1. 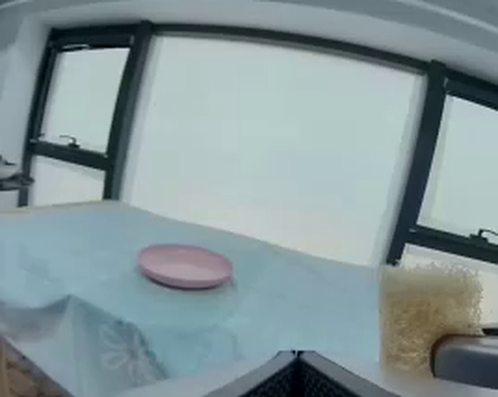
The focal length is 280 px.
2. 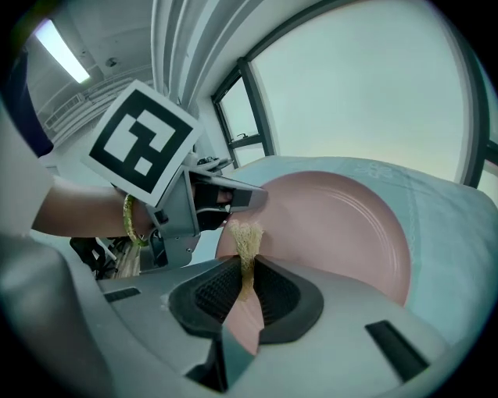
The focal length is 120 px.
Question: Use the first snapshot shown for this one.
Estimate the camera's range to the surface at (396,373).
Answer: 10.7 cm

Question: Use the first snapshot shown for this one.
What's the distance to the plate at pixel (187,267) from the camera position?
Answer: 73.3 cm

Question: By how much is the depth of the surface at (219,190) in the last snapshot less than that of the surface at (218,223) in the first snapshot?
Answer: 146.5 cm

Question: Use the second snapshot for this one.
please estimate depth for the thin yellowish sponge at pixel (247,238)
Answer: 9.2 cm

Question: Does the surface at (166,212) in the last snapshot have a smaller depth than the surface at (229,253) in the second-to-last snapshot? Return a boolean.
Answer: True

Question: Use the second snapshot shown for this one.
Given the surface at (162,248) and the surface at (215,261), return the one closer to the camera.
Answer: The surface at (215,261)

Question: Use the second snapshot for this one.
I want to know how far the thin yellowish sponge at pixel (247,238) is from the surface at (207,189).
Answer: 6.8 cm

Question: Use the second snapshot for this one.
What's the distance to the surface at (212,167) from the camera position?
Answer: 130.0 cm

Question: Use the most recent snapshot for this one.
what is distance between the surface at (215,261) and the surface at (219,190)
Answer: 7.7 cm

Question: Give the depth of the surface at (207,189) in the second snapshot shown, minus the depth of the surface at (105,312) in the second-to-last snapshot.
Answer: -34.8 cm

